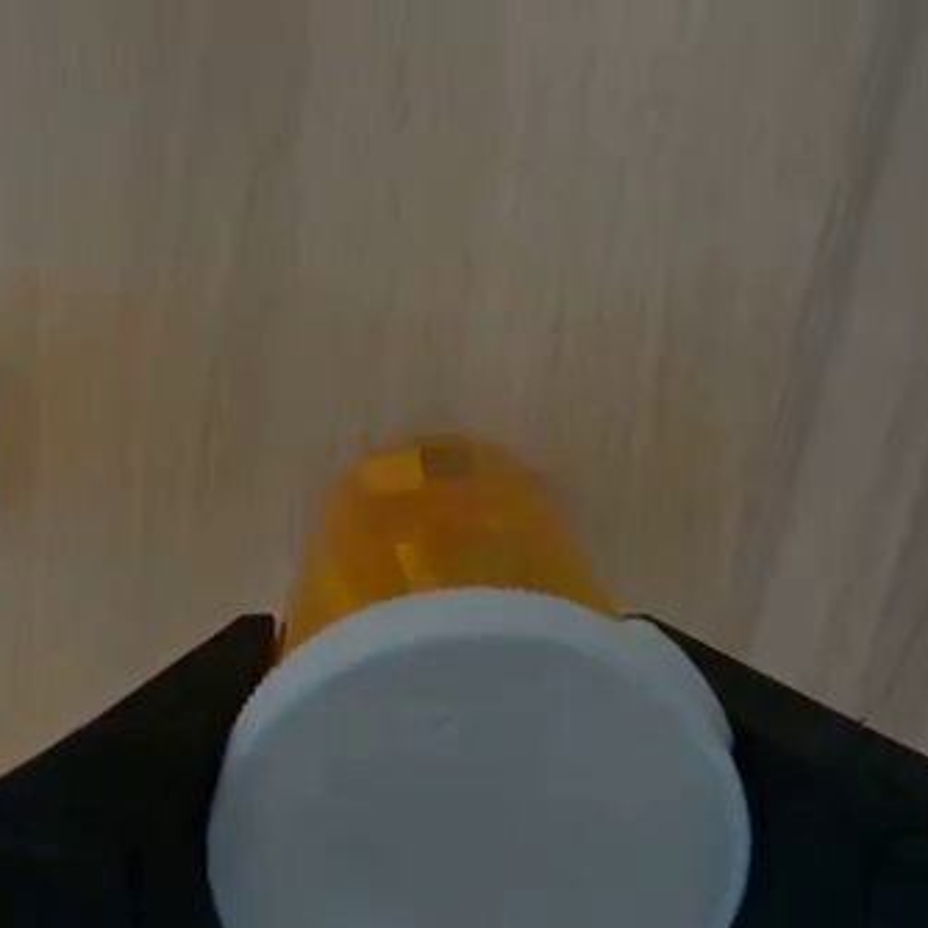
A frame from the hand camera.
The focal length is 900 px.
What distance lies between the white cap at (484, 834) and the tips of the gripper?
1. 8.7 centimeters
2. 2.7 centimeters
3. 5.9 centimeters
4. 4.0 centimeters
4. 4.0 centimeters

